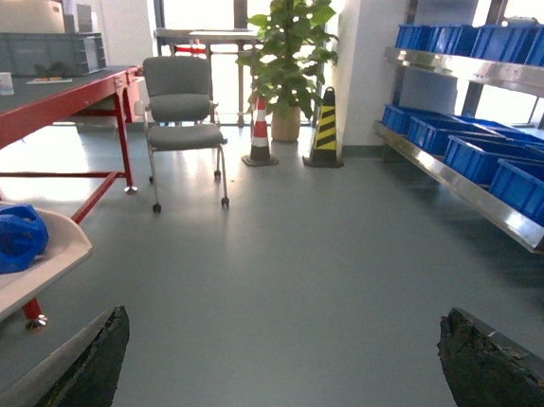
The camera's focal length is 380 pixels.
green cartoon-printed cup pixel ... Not in frame
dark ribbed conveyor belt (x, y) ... Dark ribbed conveyor belt not visible
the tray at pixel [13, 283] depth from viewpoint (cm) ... 27
